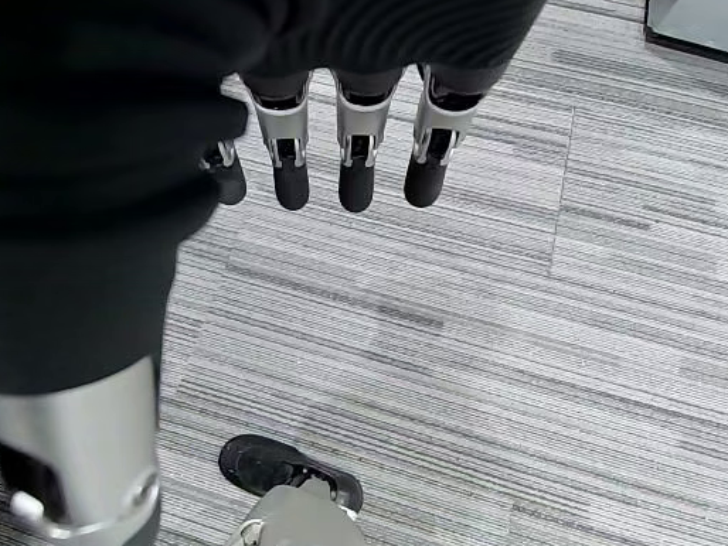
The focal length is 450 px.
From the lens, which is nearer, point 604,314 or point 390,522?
point 390,522

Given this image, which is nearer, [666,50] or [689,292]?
[689,292]

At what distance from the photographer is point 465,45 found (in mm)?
78

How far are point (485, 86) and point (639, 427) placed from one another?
0.64 meters

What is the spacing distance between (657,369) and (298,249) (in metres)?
0.51

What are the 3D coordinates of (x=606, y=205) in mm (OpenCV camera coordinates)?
(357, -98, 704)

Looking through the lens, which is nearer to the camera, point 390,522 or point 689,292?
point 390,522

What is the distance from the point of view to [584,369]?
61.8cm

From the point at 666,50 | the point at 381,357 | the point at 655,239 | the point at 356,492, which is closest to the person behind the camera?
the point at 356,492

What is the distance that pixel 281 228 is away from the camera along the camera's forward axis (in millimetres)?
662

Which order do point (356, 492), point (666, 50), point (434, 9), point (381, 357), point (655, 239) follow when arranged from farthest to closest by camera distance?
point (666, 50)
point (655, 239)
point (381, 357)
point (356, 492)
point (434, 9)

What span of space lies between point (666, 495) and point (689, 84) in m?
0.64

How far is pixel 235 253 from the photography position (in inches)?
25.42

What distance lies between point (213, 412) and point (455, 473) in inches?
12.70

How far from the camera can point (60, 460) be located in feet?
0.20

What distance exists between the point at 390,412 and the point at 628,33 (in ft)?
2.47

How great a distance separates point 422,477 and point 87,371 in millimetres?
568

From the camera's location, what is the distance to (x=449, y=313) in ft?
2.07

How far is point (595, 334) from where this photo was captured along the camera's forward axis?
636mm

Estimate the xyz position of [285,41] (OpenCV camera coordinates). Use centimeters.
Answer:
(-1.2, -3.6, 6.9)

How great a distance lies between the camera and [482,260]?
0.66m

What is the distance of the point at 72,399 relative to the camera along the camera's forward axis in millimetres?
57

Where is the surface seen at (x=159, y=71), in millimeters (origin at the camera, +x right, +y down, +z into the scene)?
(-23, -23, 49)
